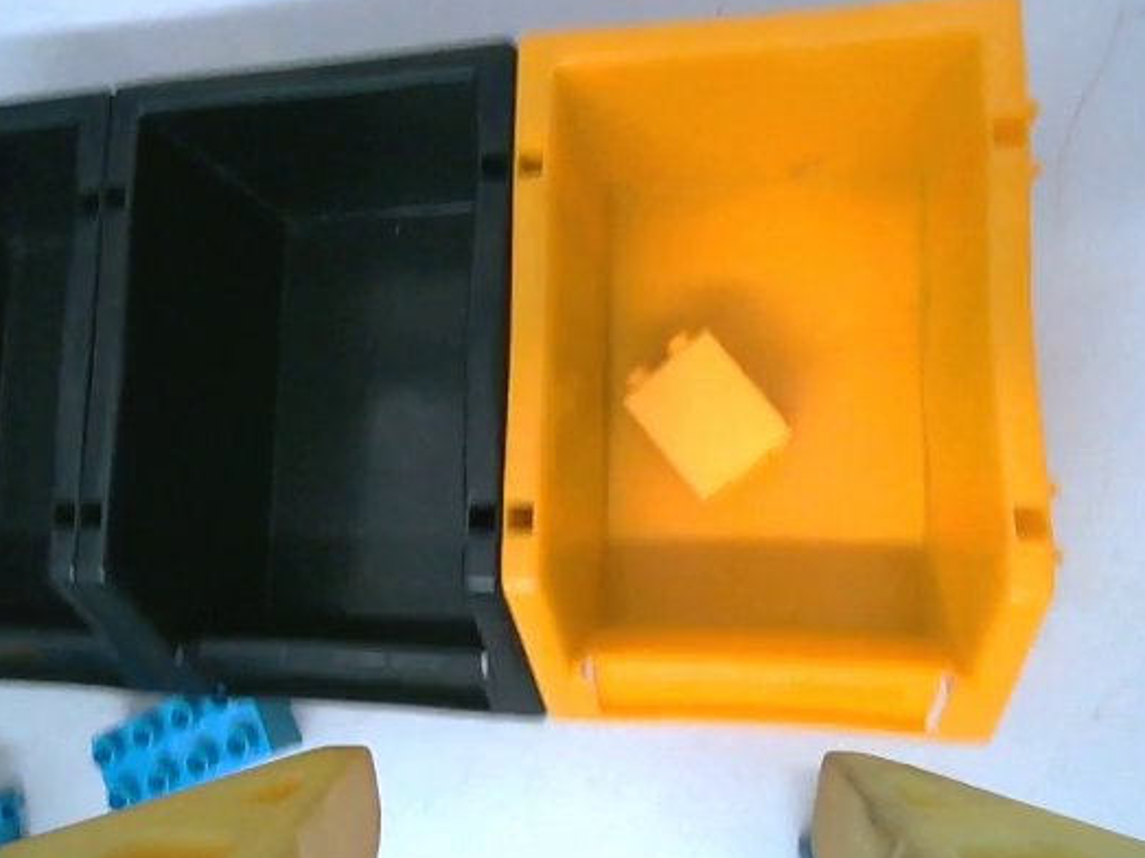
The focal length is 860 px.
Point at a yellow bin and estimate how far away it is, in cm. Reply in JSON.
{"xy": [997, 397], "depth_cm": 18.9}
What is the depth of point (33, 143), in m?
0.26
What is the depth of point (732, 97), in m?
0.23
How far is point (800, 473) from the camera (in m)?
0.27
